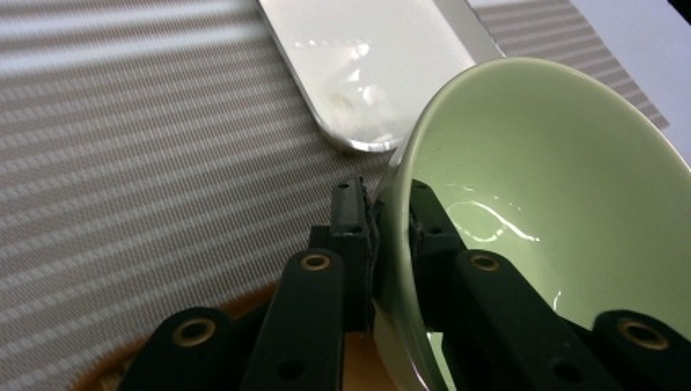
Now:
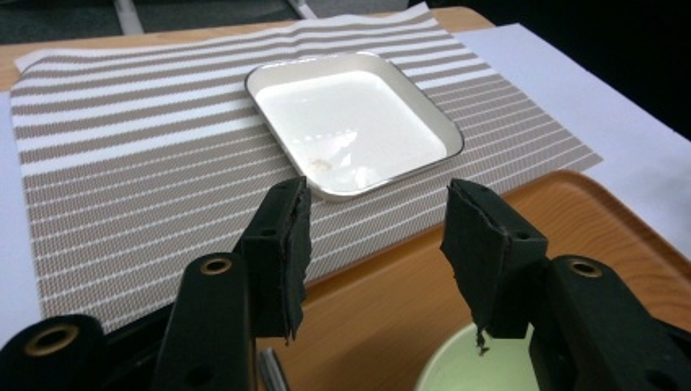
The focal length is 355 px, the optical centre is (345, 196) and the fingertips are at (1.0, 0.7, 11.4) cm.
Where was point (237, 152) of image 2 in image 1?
[235, 71]
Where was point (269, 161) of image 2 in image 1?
[274, 88]
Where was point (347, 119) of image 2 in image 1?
[369, 31]
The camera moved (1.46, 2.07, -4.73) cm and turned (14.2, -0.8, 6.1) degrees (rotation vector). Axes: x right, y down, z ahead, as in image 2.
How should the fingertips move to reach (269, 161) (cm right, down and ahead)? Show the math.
In image 1: (274, 88)
Lens distortion: small
Corrected for the turn = (274, 88) rotated by (-14.2, 0.8, -6.1) degrees = (276, 187)
Shift in y = 187 − 161 = 26 px
Pixels from centre = 187 − 196 = -9 px
Depth = (focal length × move down − pixels from centre × move ahead) ÷ shift = (355 × 2.07 − (-9) × (-4.73)) ÷ 26 = (734.85 − 42.57) ÷ 26 = 692.28 ÷ 26 = 26.6 cm
Right of the camera = (x − centre x) × depth ÷ focal length = (269 − 345) × 26.6 ÷ 355 = -5.7 cm
Down from the camera = (y − centre y) × depth ÷ focal length = (161 − 196) × 26.6 ÷ 355 = -2.6 cm
From the fingertips = (right, down, depth) − fingertips = (-5.7, -2.6, 26.6) − (1.0, 0.7, 11.4) = (-6.7, -3.3, 15.2) cm
Between the fingers? no
